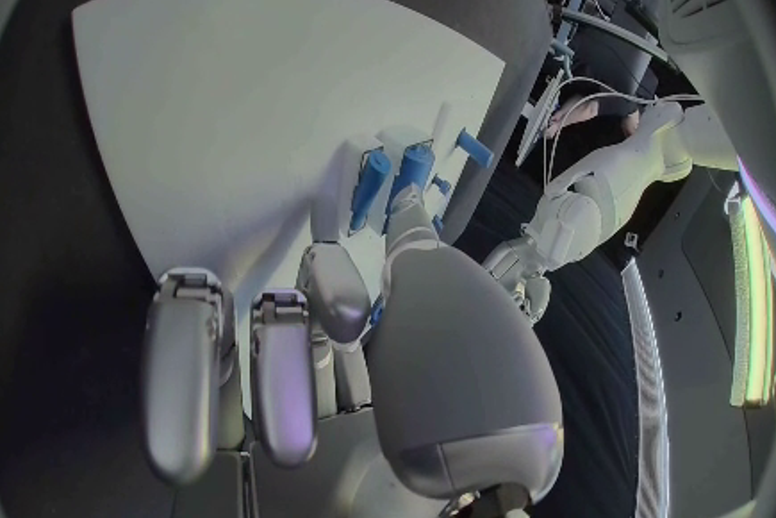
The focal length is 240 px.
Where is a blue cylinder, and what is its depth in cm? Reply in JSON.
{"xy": [377, 168], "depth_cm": 12.7}
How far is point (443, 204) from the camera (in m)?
0.355
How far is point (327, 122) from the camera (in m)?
0.112
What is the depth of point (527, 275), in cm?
33.4
